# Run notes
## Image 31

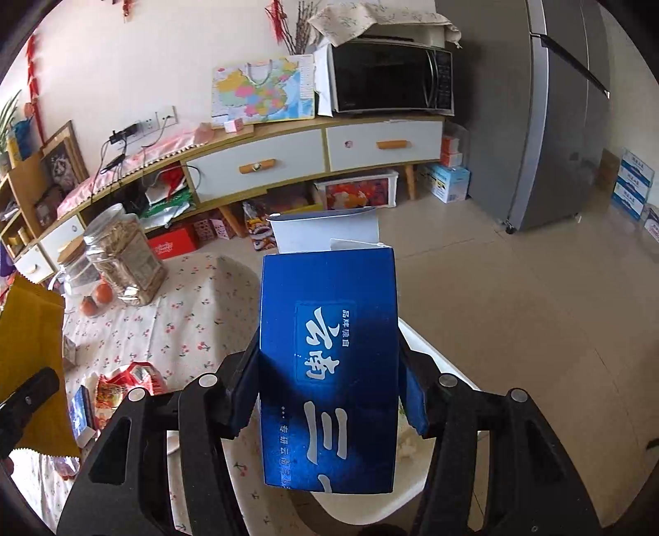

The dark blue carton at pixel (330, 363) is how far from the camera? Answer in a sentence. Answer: The scene depth at the dark blue carton at pixel (330, 363) is 88 mm.
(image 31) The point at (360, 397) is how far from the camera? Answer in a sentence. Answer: In camera coordinates, the point at (360, 397) has a depth of 83 mm.
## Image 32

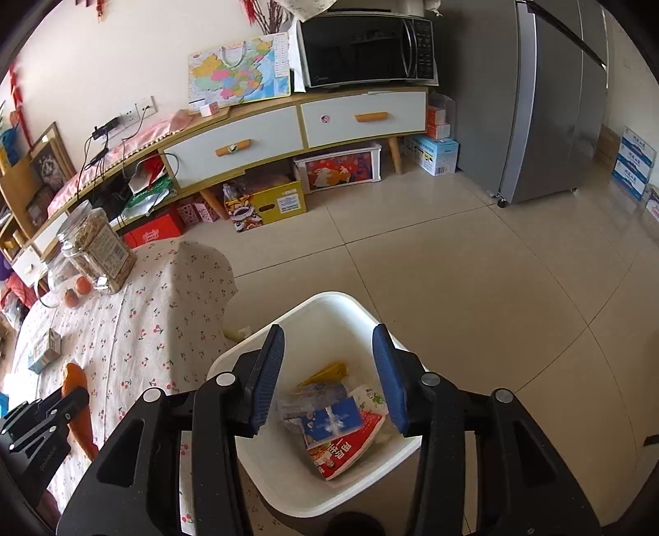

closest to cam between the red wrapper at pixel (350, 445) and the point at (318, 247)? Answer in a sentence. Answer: Of the red wrapper at pixel (350, 445) and the point at (318, 247), nearest the camera position is the red wrapper at pixel (350, 445).
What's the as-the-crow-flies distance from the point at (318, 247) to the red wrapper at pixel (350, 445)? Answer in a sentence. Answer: The actual distance between the point at (318, 247) and the red wrapper at pixel (350, 445) is close to 578 mm.
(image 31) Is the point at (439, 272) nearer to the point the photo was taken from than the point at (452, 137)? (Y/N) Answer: Y
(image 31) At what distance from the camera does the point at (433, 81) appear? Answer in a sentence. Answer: The depth of the point at (433, 81) is 655 mm.
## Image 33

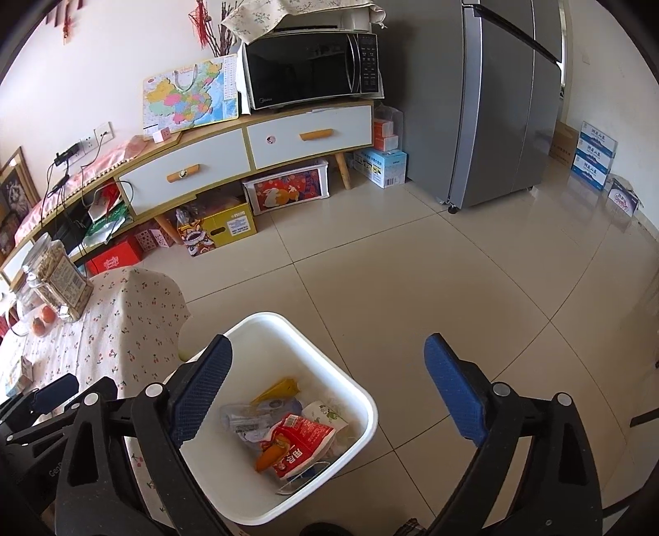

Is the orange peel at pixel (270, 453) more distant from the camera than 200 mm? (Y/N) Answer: Y
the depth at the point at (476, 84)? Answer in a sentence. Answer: The image puts the point at (476, 84) at a depth of 537 mm.
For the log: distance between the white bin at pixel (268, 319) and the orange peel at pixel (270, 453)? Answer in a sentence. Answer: The straight-line distance between the white bin at pixel (268, 319) and the orange peel at pixel (270, 453) is 255 mm.
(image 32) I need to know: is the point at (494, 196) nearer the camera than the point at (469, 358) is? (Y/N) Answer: N
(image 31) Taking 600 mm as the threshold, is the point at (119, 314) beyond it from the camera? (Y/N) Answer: N
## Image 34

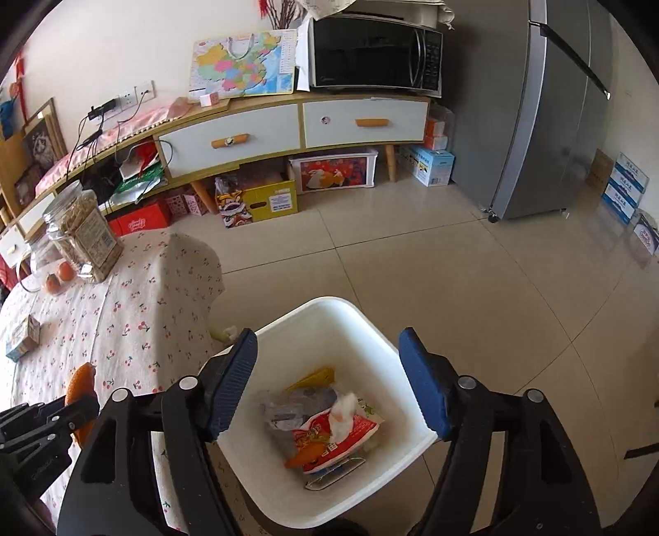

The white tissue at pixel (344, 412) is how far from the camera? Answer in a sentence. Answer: From the lens, the white tissue at pixel (344, 412) is about 376 mm away.
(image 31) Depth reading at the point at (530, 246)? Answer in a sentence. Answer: The depth of the point at (530, 246) is 801 mm.
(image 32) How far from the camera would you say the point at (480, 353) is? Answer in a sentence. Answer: The camera is separated from the point at (480, 353) by 499 mm.
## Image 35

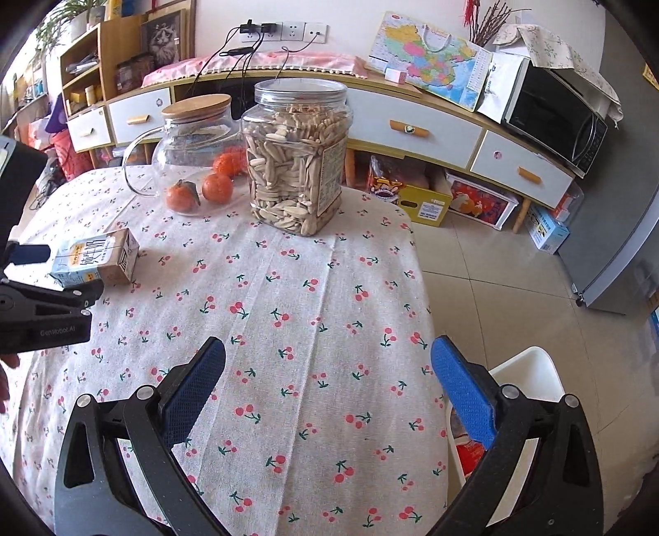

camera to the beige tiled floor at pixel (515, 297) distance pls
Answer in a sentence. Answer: The depth of the beige tiled floor at pixel (515, 297) is 683 mm.
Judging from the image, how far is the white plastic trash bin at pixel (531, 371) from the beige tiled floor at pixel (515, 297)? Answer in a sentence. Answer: The beige tiled floor at pixel (515, 297) lies at a distance from the white plastic trash bin at pixel (531, 371) of about 517 mm.
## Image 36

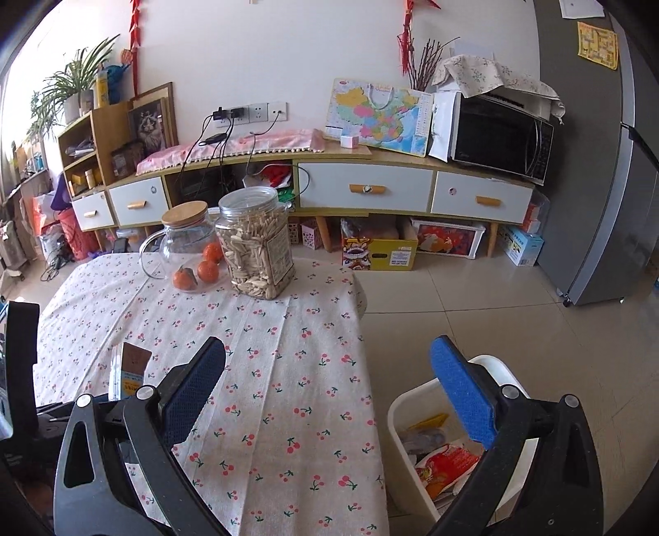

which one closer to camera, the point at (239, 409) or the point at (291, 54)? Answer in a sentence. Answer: In the comparison between the point at (239, 409) and the point at (291, 54), the closer to the camera is the point at (239, 409).
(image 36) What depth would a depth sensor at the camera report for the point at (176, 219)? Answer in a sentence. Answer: The distance from the camera to the point at (176, 219) comes out to 342 mm.
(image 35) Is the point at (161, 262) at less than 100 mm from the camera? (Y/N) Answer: N
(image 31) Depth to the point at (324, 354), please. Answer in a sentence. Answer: The depth of the point at (324, 354) is 89 mm.
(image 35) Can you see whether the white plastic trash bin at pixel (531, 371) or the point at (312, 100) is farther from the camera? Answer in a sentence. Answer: As for the white plastic trash bin at pixel (531, 371) and the point at (312, 100), the farther away is the white plastic trash bin at pixel (531, 371).
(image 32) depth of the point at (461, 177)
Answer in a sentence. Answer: The depth of the point at (461, 177) is 984 mm.
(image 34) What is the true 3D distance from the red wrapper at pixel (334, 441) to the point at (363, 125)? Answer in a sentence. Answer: The estimated distance from the point at (363, 125) to the red wrapper at pixel (334, 441) is 918 mm.
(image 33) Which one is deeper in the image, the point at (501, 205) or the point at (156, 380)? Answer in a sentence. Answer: Between the point at (156, 380) and the point at (501, 205), the object deeper in the scene is the point at (501, 205).
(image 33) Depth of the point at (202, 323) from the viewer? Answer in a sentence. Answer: Along the camera's viewing axis, the point at (202, 323) is 659 mm out.
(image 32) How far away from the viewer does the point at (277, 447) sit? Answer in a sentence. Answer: The point at (277, 447) sits 316 mm from the camera.
